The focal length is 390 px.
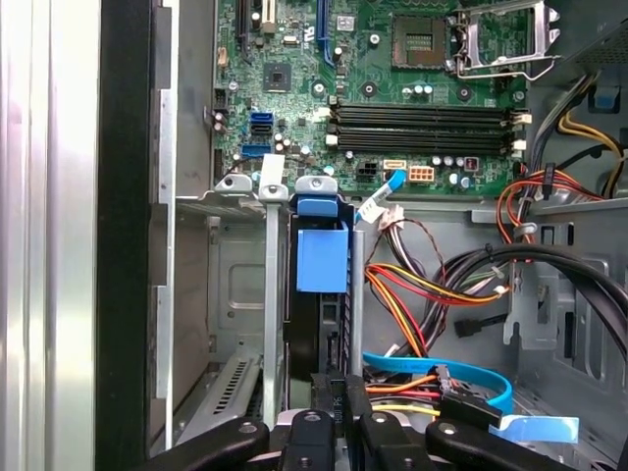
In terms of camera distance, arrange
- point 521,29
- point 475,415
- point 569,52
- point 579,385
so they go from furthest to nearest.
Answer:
point 521,29 → point 569,52 → point 579,385 → point 475,415

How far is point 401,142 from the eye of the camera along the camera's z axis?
297 millimetres

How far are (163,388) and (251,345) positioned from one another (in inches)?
6.60

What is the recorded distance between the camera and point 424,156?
0.989 ft

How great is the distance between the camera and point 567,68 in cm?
28.4

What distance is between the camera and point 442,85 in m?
0.303

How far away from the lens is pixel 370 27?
0.988ft

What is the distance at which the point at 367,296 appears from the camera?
0.313 m

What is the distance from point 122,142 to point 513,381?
1.075 ft

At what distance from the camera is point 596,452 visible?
0.210 metres

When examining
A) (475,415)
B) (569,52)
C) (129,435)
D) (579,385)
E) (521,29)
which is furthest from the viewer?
(521,29)

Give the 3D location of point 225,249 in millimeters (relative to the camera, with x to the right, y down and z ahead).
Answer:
(-72, 7, 315)

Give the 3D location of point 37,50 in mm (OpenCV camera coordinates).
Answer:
(-225, -155, 312)

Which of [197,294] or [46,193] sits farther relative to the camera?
[46,193]

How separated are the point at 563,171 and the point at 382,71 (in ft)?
0.560

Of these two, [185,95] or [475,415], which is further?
[185,95]

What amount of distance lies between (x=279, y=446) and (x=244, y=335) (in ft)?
0.722

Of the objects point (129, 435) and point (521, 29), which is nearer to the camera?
point (129, 435)

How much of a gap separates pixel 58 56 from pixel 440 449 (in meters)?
0.382

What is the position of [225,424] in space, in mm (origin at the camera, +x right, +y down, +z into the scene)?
(-24, 50, 105)

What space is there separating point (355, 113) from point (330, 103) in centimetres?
2.2

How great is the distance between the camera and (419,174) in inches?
11.57

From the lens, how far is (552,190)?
27.1 centimetres
